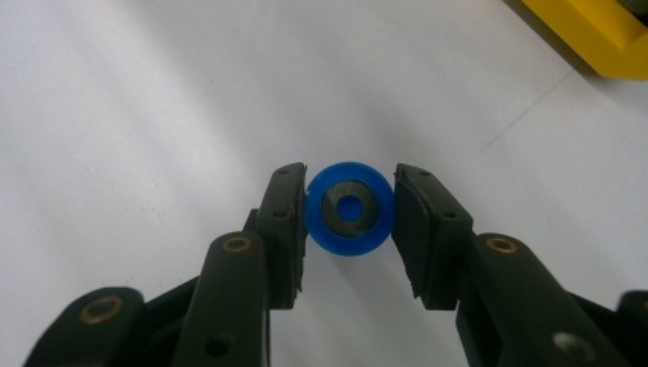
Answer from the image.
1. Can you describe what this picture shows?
Two black gripper fingers are on either side of a round blue object with a dark ring in it, above a white surface, with part of something yellow in the top right corner.
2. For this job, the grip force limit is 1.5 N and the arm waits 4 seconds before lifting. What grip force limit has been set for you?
The grip force limit is 1.5 N.
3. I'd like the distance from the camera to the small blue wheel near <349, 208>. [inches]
Approximately 4 inches.
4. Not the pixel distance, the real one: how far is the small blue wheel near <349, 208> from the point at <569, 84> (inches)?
Approximately 6 inches.
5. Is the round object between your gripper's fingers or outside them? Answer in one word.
Between
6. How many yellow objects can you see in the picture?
One yellow object.
